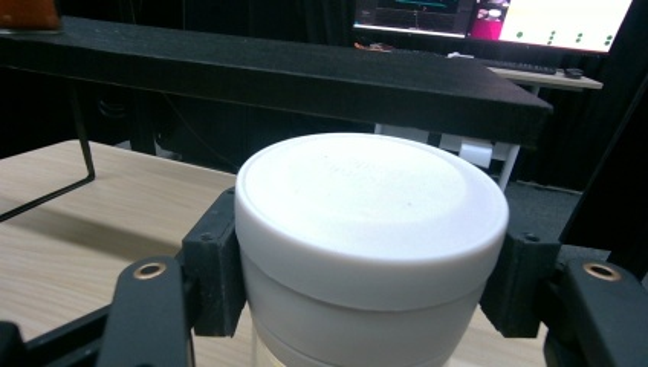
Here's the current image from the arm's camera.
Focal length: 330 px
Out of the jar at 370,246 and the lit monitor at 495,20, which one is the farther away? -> the lit monitor
